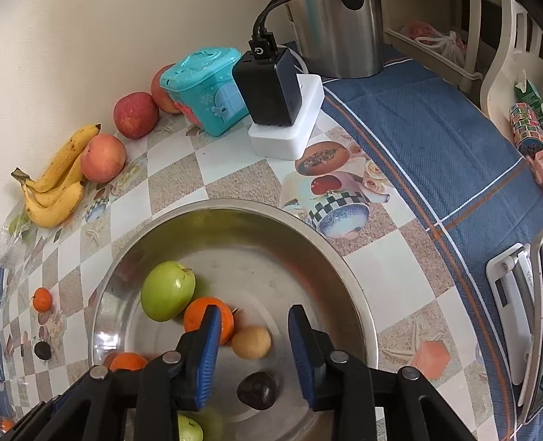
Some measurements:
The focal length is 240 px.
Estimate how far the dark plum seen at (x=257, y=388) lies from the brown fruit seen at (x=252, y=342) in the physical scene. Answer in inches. Straight line: 1.3 in.
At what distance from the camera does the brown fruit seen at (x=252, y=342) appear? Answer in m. Around 0.146 m.
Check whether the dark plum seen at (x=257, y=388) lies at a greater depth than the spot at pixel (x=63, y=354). No.
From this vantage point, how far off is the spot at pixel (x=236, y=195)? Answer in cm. 21.8 cm from the camera.
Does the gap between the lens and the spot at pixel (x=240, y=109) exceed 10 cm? Yes.
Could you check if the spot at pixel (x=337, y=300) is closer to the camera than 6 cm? No.
